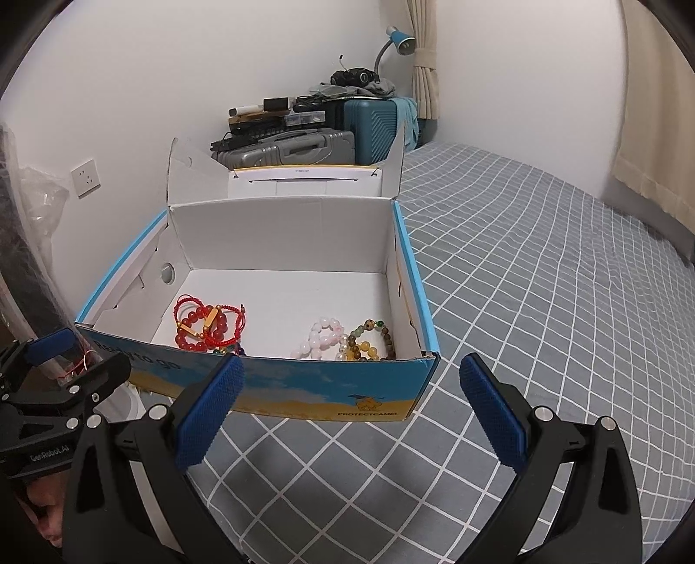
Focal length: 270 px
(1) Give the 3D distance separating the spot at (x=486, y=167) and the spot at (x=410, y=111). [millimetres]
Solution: 400
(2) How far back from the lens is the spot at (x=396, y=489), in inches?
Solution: 6.9
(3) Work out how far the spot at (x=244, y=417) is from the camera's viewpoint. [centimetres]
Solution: 22.9
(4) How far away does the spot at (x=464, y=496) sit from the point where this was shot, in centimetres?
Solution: 16.4
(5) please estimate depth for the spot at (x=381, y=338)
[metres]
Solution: 0.310
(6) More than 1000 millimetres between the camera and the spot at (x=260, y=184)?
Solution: Nope
